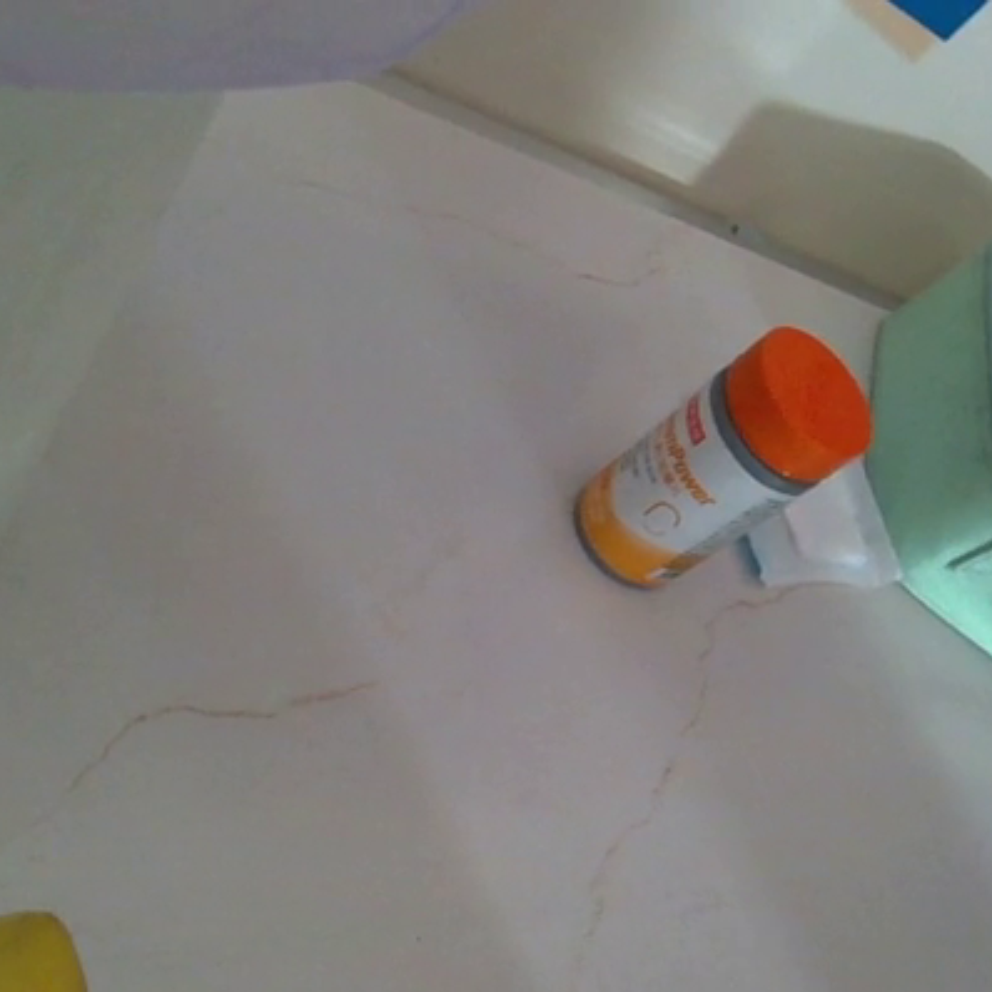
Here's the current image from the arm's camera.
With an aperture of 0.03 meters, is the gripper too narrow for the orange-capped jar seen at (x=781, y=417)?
Yes.
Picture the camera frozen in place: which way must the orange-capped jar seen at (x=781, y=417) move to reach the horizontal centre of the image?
Left.
